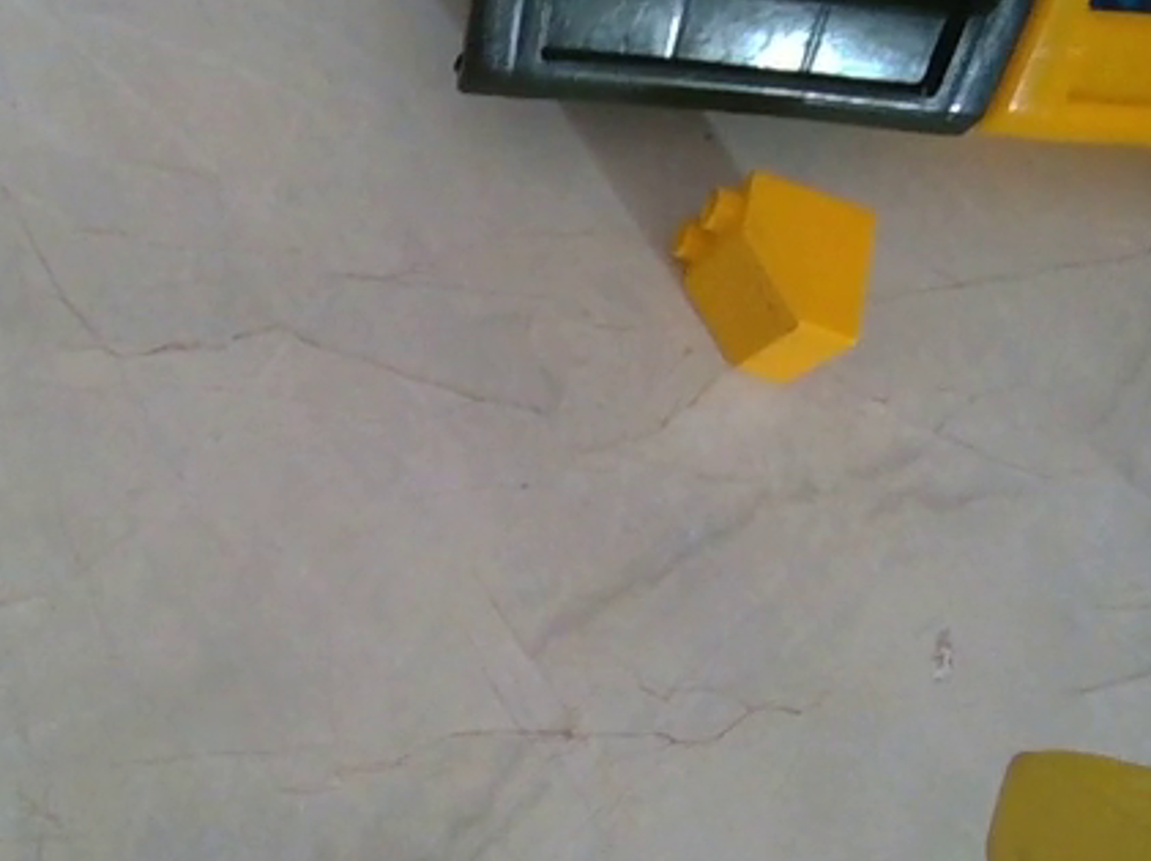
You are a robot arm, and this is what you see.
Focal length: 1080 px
Hey, quick question: would the loose yellow brick near [780, 266] be narrow enough for the gripper if the fingers open to 20 mm? True or false? Answer: false
In image coordinates, must the black rectangular plastic bin near [734, 36] move up or down to reach the loose yellow brick near [780, 266]? Answer: down
Which horizontal direction must the loose yellow brick near [780, 266] itself travel to be centred in the picture? Answer: left
